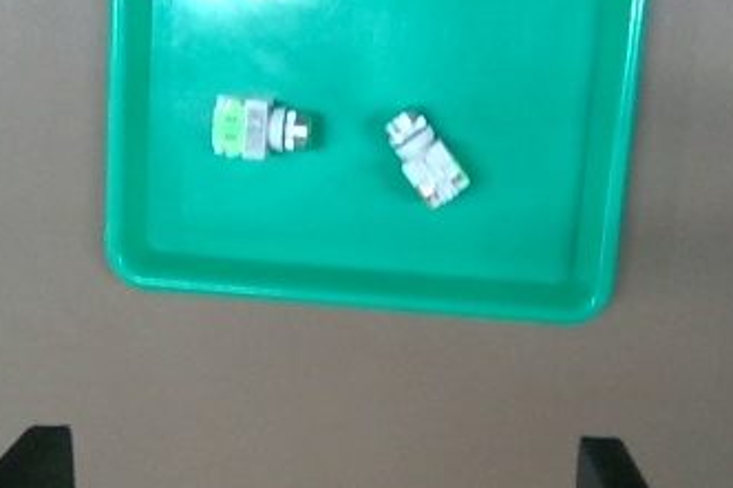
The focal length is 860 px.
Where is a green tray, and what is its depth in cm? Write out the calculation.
Position in the image: (493, 29)
Edge pixels: (112, 96), (630, 130)
Apparent size = √((630 − 112)² + (130 − 96)²) = 519 px
Physical size ≈ 33.6 cm
Depth = focal length × physical size / apparent size = 860 × 33.6 / 519 = 55.7 cm
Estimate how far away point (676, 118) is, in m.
0.568
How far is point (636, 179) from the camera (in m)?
0.576
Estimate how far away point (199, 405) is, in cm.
61.3
